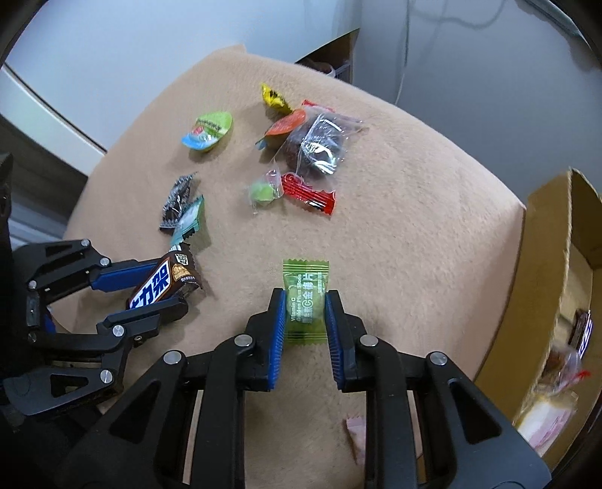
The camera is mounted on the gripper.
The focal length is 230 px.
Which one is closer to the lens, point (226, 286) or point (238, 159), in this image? point (226, 286)
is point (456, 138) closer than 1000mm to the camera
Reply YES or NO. YES
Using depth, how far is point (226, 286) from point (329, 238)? 75mm
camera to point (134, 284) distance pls 125mm
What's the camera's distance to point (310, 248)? 146mm
